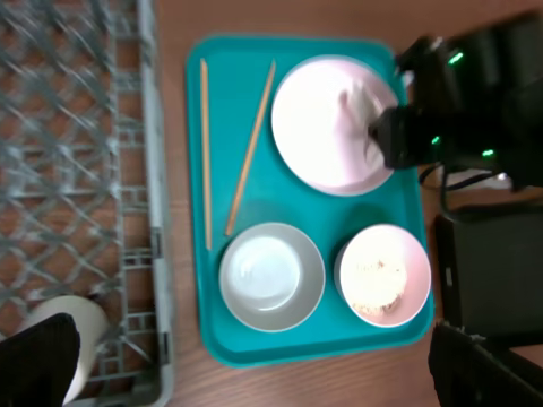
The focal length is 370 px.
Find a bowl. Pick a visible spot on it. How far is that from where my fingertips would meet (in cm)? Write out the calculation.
Where the fingertips would meet: at (251, 334), depth ≈ 9.5 cm
Bowl: at (270, 266), depth ≈ 45.1 cm
Ahead = object depth − fingertip depth = 45.1 − 9.5 = 35.6 cm
Right of the fingertips ≈ 2.0 cm
Down from the fingertips ≈ 4.2 cm
Total distance = √(ahead² + right² + down²) = √(35.6² + 2.0² + 4.2²) = 35.9 cm
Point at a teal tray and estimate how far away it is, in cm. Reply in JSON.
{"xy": [281, 199], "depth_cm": 47.2}
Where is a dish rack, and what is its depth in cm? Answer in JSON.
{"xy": [32, 214], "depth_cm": 39.9}
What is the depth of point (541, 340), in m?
0.498
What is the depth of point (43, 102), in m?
0.422
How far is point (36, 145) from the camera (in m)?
0.412
